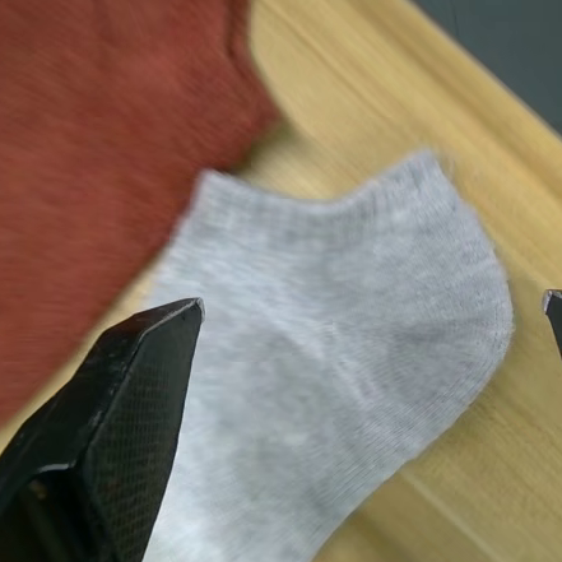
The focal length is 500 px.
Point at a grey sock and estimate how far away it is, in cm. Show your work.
Pixel: (333, 363)
Endpoints: (328, 200), (328, 537)
Apparent size = 537 − 200 = 337 px
Actual size ≈ 9.6 cm
Distance from the camera = focal length × actual size ÷ apparent size = 500 × 9.6 ÷ 337 = 14.2 cm
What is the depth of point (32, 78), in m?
0.14
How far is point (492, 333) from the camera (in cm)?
14.4
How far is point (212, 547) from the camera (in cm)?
13.5
